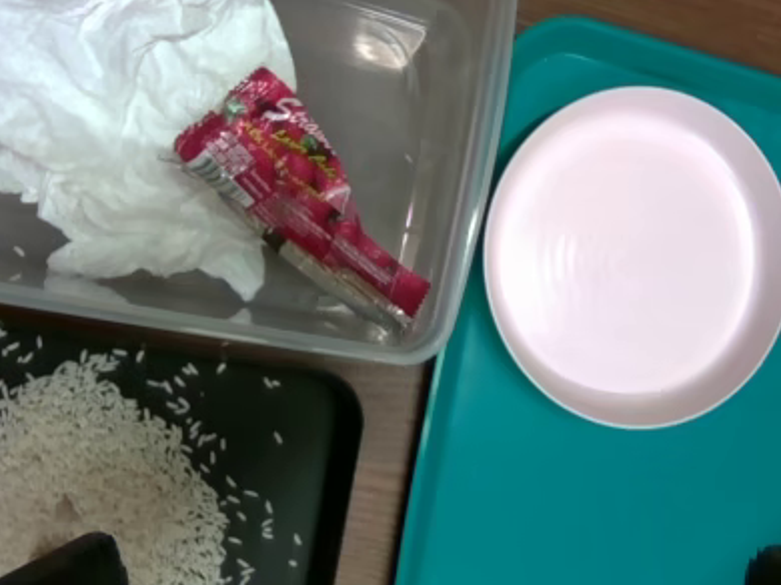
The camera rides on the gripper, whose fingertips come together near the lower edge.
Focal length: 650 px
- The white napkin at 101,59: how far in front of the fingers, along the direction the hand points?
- Around 24 centimetres
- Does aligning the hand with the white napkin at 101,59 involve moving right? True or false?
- False
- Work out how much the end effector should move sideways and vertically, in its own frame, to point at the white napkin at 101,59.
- 15 centimetres left, then 6 centimetres up
